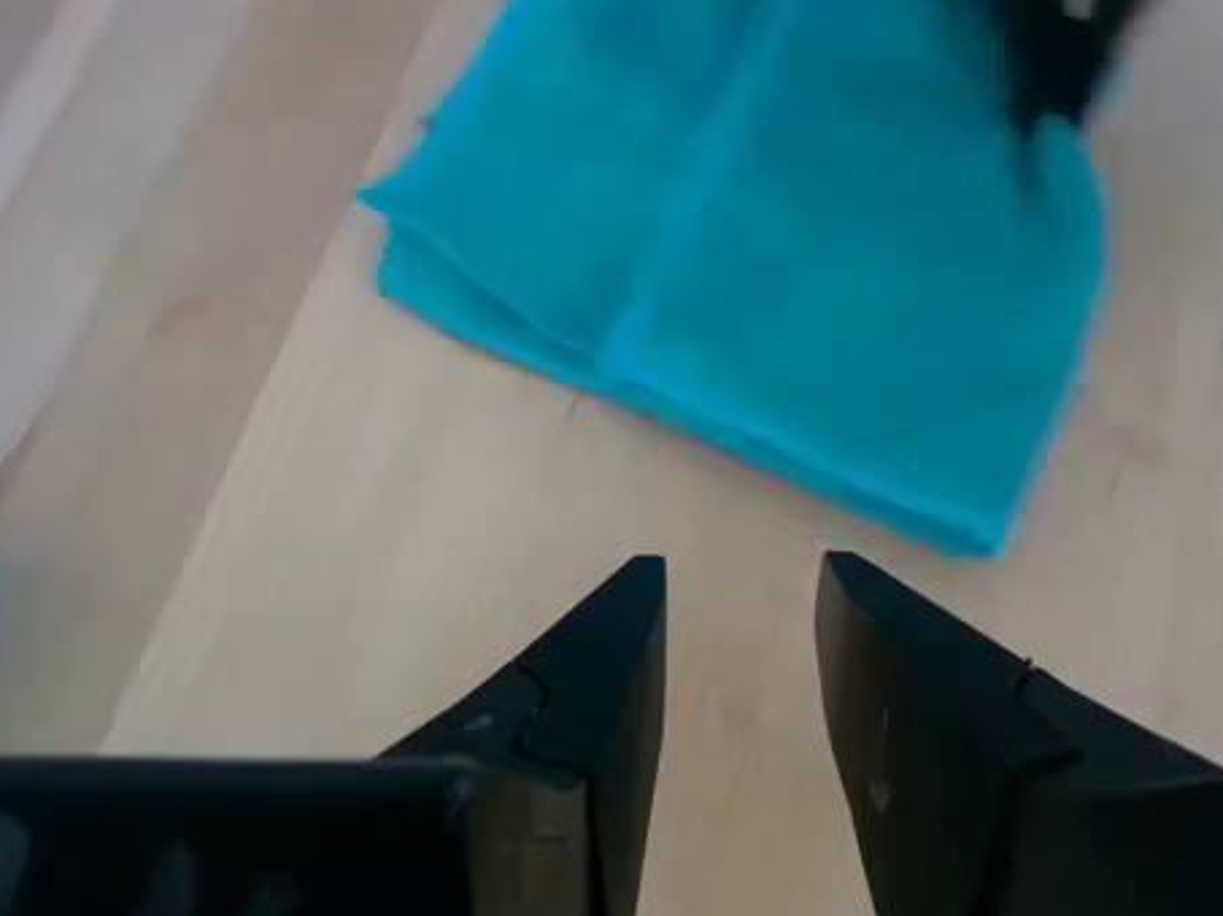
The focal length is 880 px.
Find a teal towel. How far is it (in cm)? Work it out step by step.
Pixel: (732, 217)
Edge pixels: (480, 51), (1089, 316)
Size in pixels = √((1089 - 480)² + (316 - 51)²) = 664 px
Physical size ≈ 18.3 cm
Distance = focal length · physical size / size in pixels = 880 · 18.3 / 664 = 24.3 cm
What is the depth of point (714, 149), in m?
0.241
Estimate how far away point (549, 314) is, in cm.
22.7
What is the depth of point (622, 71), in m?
0.243
